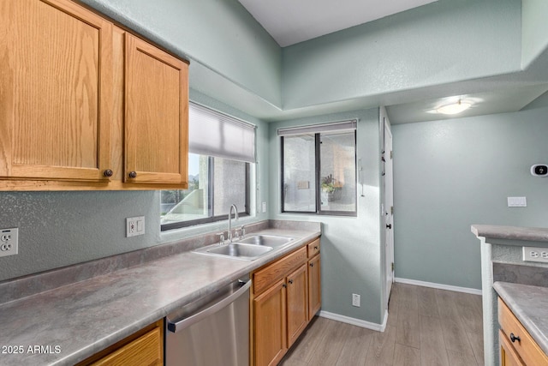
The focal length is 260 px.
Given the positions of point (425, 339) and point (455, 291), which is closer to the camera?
point (425, 339)

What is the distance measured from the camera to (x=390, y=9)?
6.69ft

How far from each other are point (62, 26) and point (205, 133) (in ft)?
3.98

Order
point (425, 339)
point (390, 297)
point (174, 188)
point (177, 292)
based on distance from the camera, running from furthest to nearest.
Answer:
point (390, 297)
point (425, 339)
point (174, 188)
point (177, 292)

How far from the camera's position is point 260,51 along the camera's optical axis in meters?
2.25

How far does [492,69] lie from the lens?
1779mm

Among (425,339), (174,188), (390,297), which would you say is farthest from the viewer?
(390,297)

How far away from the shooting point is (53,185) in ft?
3.19

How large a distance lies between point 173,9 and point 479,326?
12.1 feet

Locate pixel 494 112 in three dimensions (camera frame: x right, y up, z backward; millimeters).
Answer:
(2655, 846, -3090)

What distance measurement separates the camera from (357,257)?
8.54 feet

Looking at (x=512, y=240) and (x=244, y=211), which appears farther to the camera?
(x=244, y=211)

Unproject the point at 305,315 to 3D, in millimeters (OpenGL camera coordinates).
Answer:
(289, -1221, -2375)

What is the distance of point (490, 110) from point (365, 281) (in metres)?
2.44

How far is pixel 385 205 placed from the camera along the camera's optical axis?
289 centimetres

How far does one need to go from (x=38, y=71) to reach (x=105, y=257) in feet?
3.14

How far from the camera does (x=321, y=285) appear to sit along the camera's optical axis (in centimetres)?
278

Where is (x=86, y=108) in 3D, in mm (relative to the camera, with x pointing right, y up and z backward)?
(-782, 311, -1072)

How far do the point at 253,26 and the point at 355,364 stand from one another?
113 inches

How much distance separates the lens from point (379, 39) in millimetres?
2133

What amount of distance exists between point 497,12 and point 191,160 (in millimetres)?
2491

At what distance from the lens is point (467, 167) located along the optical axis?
328cm

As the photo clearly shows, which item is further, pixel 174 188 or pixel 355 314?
pixel 355 314
